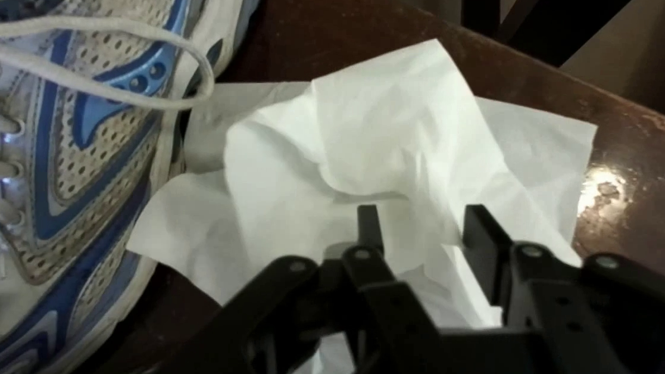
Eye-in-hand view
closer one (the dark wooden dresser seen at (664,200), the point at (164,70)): the point at (164,70)
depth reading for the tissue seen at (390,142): 18 cm
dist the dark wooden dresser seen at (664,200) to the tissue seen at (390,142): 14 cm
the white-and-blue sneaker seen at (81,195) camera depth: 16 cm
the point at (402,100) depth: 18 cm
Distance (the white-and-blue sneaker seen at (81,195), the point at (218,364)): 10 cm
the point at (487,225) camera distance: 15 cm
